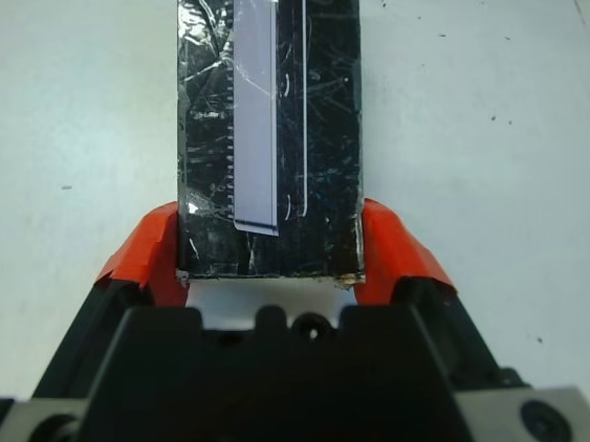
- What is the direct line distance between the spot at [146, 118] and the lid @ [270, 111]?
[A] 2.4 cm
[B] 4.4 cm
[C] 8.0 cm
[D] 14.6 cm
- C
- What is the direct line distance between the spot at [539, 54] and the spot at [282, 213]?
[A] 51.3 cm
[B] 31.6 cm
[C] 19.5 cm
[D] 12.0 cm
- C
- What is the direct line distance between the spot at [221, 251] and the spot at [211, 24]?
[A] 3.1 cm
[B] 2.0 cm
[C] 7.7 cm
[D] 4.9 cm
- C
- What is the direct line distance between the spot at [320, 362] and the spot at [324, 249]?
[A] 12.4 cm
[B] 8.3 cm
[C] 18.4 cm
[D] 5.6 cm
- D
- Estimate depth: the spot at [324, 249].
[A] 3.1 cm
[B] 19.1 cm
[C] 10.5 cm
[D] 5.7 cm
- C
